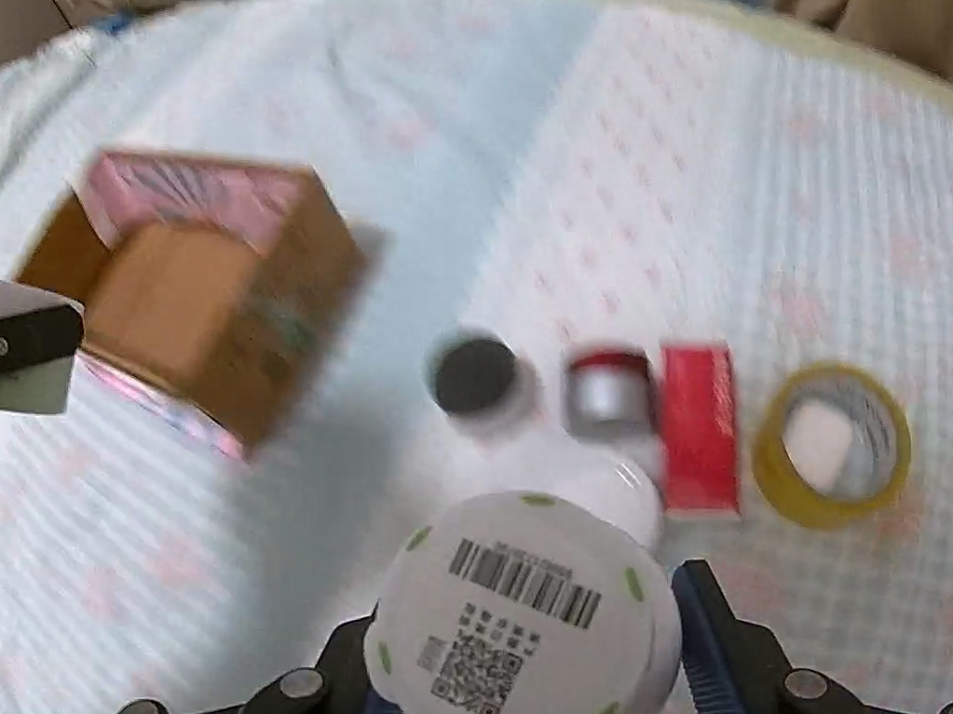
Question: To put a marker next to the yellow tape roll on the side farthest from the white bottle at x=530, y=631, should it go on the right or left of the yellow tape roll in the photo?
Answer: right

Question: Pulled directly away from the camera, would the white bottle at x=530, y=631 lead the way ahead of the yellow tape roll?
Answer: no

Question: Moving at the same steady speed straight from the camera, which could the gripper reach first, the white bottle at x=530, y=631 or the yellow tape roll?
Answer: the white bottle

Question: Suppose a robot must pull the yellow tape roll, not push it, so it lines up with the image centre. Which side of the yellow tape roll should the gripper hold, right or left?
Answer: left

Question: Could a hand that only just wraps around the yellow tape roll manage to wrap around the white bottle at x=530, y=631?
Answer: yes

